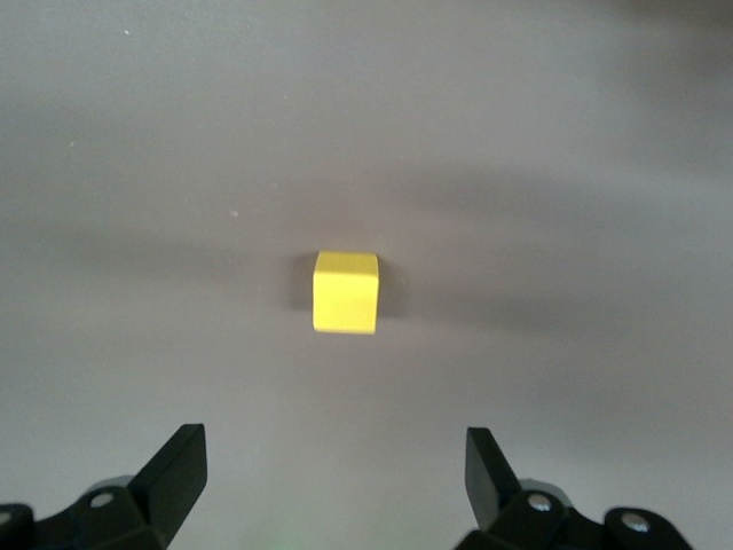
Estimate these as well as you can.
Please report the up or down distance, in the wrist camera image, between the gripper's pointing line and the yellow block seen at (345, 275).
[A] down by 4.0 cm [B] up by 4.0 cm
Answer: [B] up by 4.0 cm
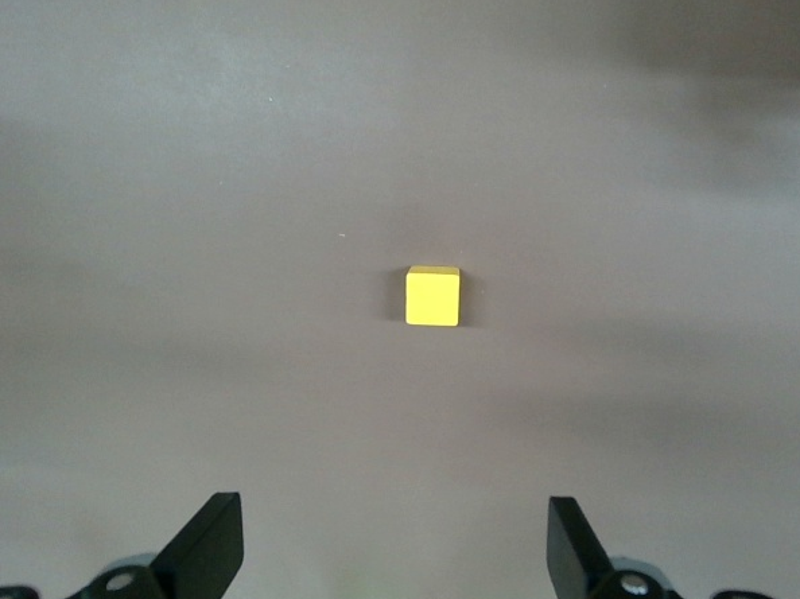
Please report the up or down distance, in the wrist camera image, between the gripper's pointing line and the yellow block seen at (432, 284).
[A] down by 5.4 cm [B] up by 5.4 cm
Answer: [B] up by 5.4 cm
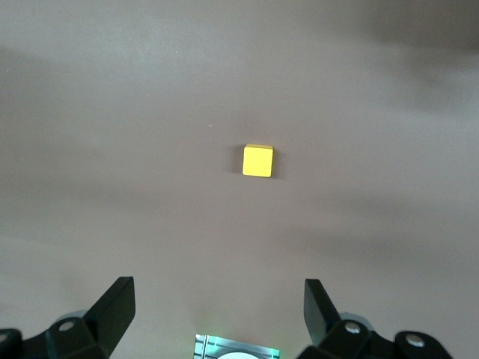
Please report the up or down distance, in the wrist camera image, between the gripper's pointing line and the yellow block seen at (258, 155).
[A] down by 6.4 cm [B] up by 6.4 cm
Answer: [B] up by 6.4 cm
